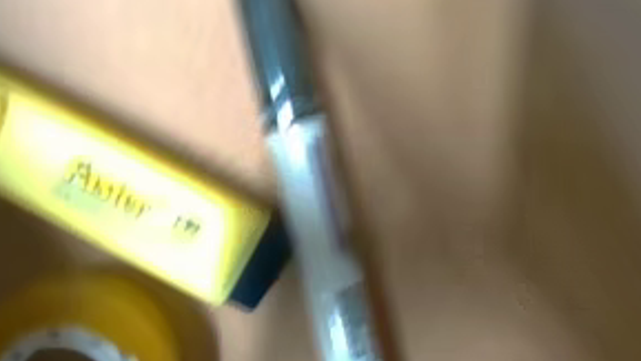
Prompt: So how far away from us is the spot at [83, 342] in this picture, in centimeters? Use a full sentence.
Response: The z-distance from the camera to the spot at [83, 342] is 16.8 centimeters.

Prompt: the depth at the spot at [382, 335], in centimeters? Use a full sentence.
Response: Along the camera's viewing axis, the spot at [382, 335] is 19.3 centimeters out.

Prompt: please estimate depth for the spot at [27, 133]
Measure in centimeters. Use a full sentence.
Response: The estimated depth of the spot at [27, 133] from the camera is 16.0 centimeters.

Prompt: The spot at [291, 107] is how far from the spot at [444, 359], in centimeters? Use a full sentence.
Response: The actual distance between the spot at [444, 359] and the spot at [291, 107] is close to 8.2 centimeters.

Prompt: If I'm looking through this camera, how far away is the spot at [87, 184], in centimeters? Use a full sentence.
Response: Seen from the camera, the spot at [87, 184] lies at a depth of 16.3 centimeters.

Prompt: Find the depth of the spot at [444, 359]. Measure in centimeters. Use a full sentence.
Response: Along the camera's viewing axis, the spot at [444, 359] is 19.7 centimeters out.

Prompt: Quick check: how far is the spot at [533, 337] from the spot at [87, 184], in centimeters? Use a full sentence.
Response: The Euclidean distance from the spot at [533, 337] to the spot at [87, 184] measures 11.6 centimeters.

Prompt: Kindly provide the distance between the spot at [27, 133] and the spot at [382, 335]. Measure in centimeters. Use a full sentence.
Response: Measured point to point, the spot at [27, 133] and the spot at [382, 335] are 10.3 centimeters apart.

